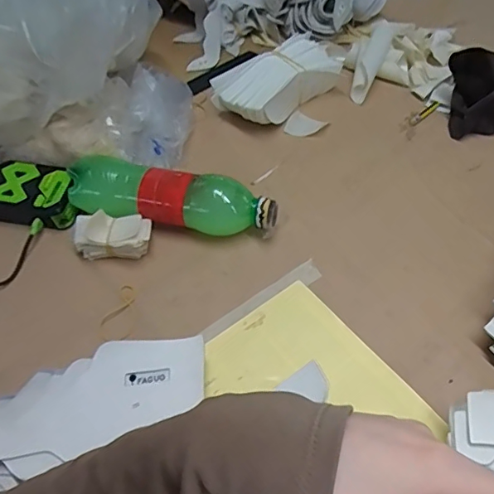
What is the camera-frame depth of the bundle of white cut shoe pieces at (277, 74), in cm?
60.0
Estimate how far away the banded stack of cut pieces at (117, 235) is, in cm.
47.1
